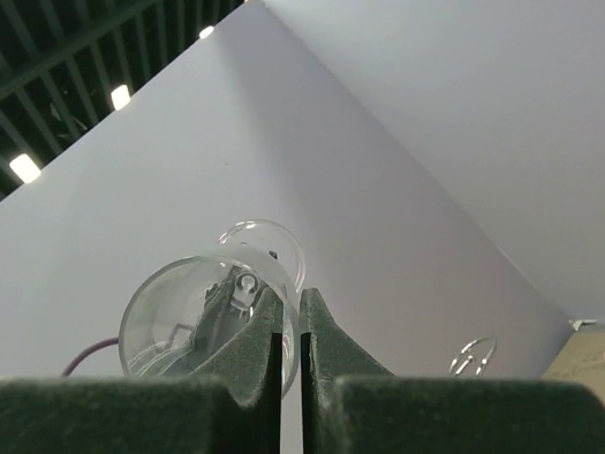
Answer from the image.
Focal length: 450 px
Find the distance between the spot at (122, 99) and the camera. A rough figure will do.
273 centimeters

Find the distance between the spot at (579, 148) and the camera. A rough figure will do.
63 centimeters

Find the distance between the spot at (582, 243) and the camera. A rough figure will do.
74 centimeters

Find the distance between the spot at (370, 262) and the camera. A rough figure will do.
86 centimeters

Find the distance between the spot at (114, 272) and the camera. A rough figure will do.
79 centimeters

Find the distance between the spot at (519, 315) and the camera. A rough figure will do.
89 centimeters

